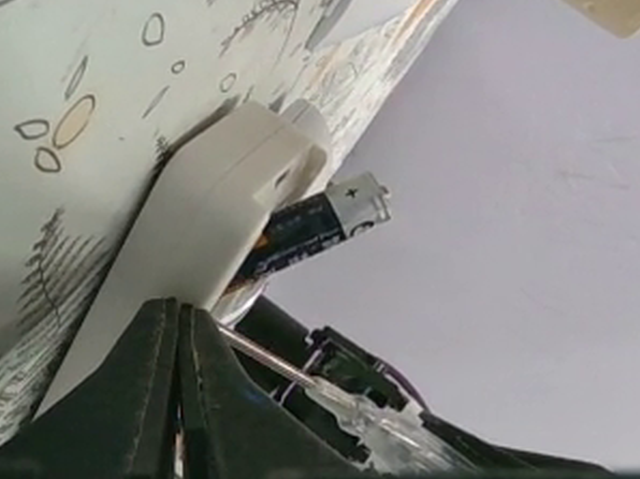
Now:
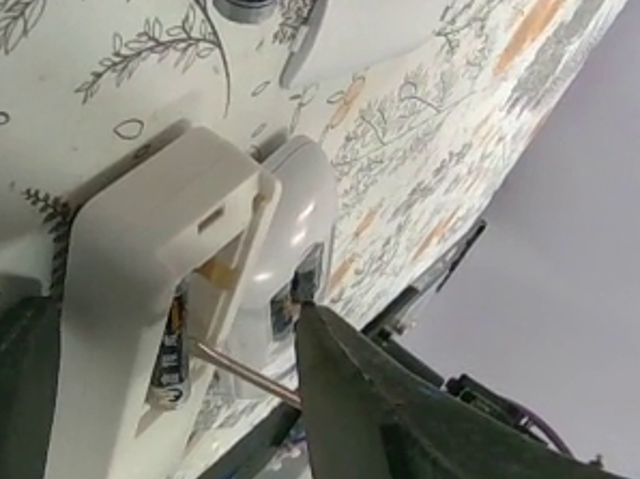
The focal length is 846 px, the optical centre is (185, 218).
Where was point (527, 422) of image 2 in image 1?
[382, 368]
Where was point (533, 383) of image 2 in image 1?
[370, 333]
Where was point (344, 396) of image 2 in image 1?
on the gripper
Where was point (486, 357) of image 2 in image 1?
[329, 310]
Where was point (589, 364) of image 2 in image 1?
[420, 314]
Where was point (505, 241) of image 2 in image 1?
hidden
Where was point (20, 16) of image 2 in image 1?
out of view
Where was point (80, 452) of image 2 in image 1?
hidden
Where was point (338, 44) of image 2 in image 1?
[358, 11]
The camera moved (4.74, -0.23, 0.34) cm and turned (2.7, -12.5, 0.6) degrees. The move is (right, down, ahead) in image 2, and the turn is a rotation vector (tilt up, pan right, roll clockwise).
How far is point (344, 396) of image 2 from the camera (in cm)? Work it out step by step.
In image 1: it moves with the camera, so can't triangulate
Estimated depth ≈ 10.6 cm
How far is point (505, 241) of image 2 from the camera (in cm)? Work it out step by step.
In image 1: hidden, so can't triangulate
Estimated depth ≈ 83.7 cm
